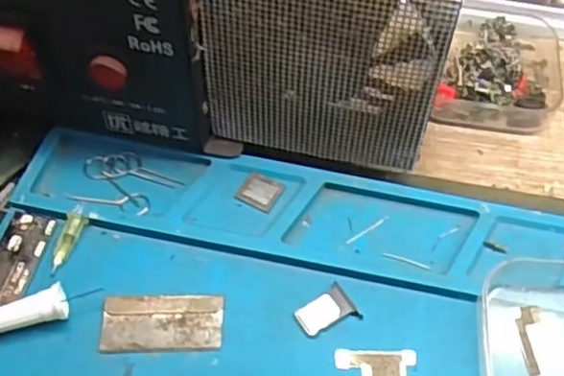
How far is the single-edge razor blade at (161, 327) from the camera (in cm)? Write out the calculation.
Edges: (101, 323), (223, 322)
Real size ≈ 3.9 cm
Apparent size = √((223 − 101)² + (323 − 322)²) = 122 px
Focal length ≈ 670 px
Depth = focal length × real size ÷ apparent size = 670 × 3.9 ÷ 122 = 21.4 cm
